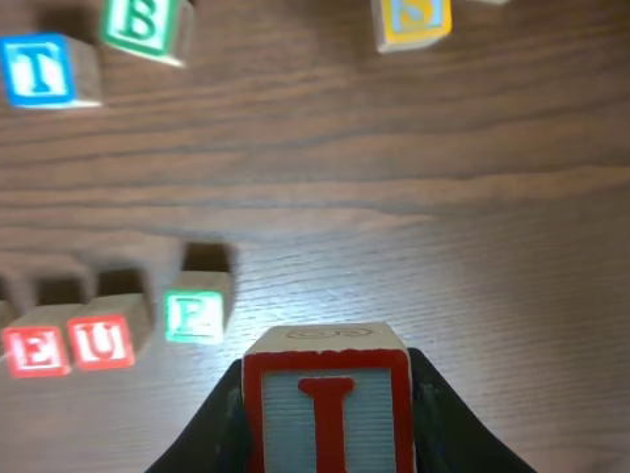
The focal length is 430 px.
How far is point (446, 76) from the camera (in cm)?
22.2
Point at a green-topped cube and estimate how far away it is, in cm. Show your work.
Position in the image: (197, 297)
Opposite edges: (198, 272), (198, 342)
Size in pixels = 342 − 272 = 70 px
Actual size ≈ 3.8 cm
Depth = focal length × actual size / size in pixels = 430 × 3.8 / 70 = 23.3 cm
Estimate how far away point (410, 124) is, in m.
0.228
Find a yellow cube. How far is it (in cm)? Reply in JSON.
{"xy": [414, 21], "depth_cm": 18.7}
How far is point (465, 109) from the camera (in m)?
0.226
